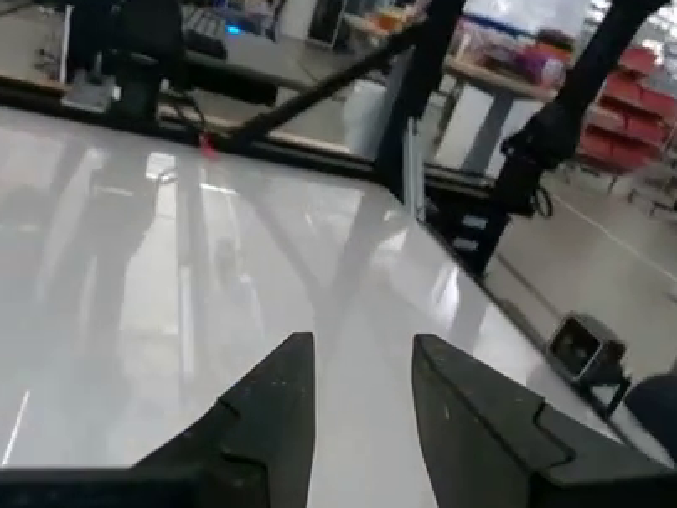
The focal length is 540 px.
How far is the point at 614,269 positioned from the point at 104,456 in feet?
11.122

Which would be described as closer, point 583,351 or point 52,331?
point 52,331

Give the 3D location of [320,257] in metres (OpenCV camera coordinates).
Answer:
(-0.018, 0.003, 0.521)

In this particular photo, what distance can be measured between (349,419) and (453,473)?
254mm

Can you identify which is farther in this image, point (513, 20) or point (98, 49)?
point (513, 20)

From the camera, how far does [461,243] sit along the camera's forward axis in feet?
2.931

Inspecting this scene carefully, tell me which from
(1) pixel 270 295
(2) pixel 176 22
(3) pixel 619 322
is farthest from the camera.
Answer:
(3) pixel 619 322

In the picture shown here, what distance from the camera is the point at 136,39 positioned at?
1.998ft

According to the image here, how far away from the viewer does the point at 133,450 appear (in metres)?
0.258

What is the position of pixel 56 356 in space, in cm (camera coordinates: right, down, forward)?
(-15.8, 5.7, 29.5)

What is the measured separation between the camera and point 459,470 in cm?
8.1

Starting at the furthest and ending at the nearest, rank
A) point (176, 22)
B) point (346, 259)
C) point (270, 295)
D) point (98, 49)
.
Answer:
point (98, 49)
point (176, 22)
point (346, 259)
point (270, 295)

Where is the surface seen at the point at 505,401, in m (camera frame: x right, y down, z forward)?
(0.023, 0.020, 0.076)

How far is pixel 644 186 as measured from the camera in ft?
12.933

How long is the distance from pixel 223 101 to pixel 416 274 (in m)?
0.581

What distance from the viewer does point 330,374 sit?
0.363 m

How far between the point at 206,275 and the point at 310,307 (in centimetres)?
8.5

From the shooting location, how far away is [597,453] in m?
0.062

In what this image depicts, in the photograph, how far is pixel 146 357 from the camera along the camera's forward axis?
0.318 meters

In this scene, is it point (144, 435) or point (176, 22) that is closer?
point (144, 435)

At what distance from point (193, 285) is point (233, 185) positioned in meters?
0.237

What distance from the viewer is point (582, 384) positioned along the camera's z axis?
17.42 inches
